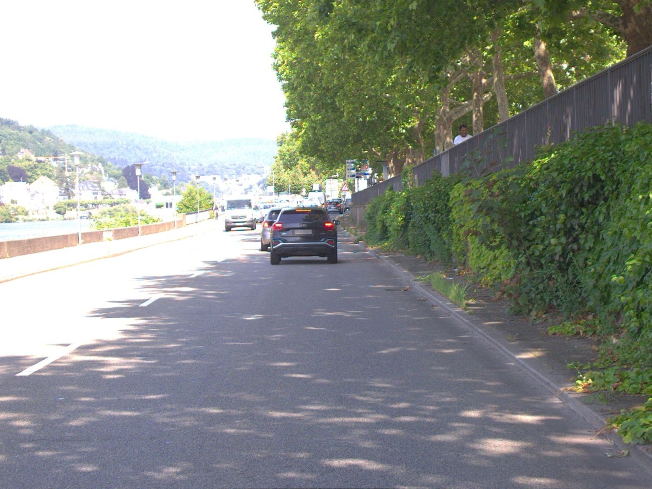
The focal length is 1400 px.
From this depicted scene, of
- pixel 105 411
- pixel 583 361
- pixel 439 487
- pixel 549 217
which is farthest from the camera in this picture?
pixel 549 217

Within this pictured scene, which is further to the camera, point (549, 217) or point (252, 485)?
point (549, 217)

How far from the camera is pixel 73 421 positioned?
32.3 feet

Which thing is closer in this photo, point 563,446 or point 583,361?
point 563,446

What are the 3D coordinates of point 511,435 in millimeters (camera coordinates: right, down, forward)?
(1230, 1261, 9282)

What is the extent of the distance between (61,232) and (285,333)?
1736 inches

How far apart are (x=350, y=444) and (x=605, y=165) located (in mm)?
5160

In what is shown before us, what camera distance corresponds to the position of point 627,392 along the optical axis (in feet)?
33.3

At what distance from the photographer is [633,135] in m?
12.9

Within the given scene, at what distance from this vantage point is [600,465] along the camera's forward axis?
804 cm

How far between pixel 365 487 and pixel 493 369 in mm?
5574

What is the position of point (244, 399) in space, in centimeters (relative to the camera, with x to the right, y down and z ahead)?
(-64, 121, 1099)

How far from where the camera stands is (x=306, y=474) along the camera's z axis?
26.2 ft

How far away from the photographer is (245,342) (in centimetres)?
1564

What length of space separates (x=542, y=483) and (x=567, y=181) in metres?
6.81

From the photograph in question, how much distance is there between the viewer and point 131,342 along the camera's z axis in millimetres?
15749

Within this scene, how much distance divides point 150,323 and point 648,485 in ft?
37.8

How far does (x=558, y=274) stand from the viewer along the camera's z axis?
1555cm

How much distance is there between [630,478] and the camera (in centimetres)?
785

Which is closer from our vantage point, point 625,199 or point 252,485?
point 252,485

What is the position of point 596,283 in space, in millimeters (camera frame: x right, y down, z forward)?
(2677, 377, 13815)

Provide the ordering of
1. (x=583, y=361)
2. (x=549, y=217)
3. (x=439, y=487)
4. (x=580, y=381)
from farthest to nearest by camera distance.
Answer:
(x=549, y=217) → (x=583, y=361) → (x=580, y=381) → (x=439, y=487)

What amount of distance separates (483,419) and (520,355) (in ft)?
12.0
